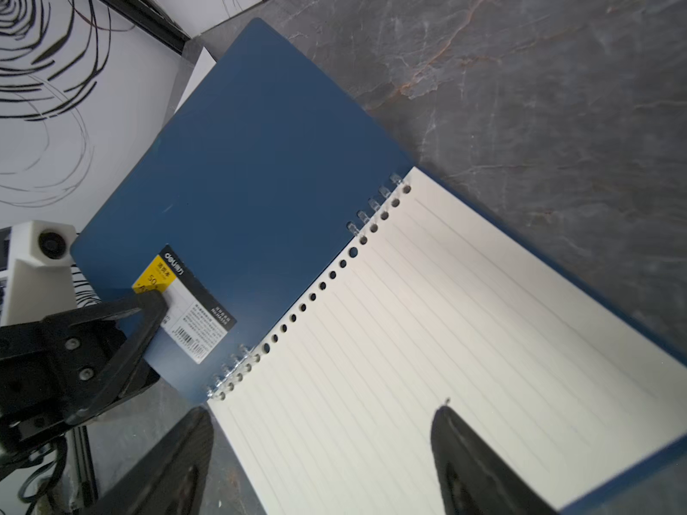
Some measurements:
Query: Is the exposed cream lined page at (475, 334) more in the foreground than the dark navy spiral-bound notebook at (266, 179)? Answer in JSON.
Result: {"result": true}
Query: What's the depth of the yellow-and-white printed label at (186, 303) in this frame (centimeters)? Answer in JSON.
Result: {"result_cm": 18.7}
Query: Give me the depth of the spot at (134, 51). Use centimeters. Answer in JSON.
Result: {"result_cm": 51.1}
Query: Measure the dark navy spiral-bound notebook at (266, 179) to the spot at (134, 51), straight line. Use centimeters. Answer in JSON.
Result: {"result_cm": 57.0}
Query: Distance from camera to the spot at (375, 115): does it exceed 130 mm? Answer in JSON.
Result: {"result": true}
